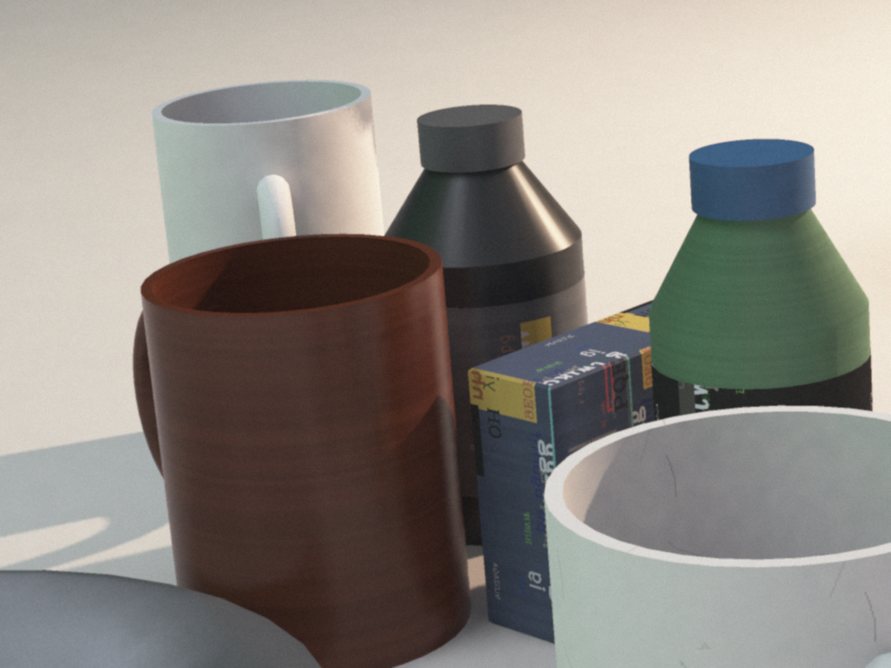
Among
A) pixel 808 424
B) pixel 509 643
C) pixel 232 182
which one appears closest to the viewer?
pixel 808 424

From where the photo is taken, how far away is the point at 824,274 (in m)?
0.557

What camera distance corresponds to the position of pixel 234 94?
0.774m

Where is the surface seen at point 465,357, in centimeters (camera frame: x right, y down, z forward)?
(0.6, 0.7, 65.7)

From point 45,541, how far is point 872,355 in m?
0.293

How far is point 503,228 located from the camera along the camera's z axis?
2.143 feet

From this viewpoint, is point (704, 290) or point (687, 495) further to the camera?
point (704, 290)

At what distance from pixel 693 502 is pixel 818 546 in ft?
0.080

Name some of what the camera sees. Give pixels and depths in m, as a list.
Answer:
- mug (311,439): 0.577 m

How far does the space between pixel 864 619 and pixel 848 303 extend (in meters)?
0.209

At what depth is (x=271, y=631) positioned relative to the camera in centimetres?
57.0

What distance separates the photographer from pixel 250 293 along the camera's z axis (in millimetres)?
640

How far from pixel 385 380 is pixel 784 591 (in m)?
0.236

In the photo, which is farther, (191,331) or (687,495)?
(191,331)

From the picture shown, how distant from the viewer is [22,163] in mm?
1243

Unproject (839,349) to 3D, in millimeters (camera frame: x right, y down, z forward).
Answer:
(93, 4, 556)

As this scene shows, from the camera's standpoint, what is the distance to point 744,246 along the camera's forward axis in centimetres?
55.5

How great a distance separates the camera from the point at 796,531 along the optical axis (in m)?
0.429
